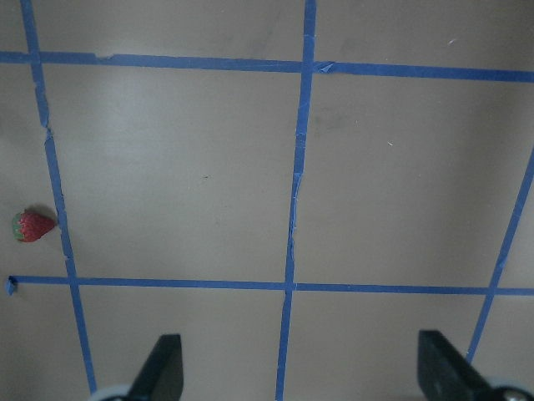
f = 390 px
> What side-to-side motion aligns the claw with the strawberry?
24.7 cm left
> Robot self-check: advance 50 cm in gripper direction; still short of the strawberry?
Nope
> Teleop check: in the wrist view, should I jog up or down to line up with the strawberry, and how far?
1.1 cm up
